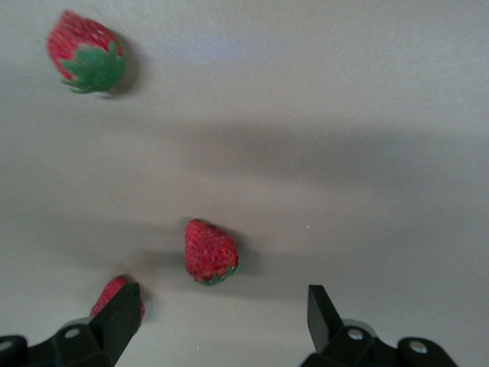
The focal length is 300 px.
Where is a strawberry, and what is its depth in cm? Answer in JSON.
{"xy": [85, 53], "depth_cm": 12.9}
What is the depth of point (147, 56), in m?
0.149
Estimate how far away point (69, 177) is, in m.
0.171
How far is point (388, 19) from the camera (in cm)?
14.3
